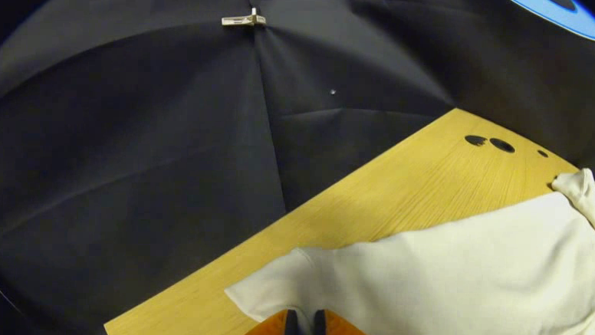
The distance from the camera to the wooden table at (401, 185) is 26 cm.
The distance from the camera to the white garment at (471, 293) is 13 cm.
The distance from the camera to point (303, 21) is 49 cm.
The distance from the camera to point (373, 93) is 57 cm.
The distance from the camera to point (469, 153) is 33 cm.
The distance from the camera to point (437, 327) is 11 cm.
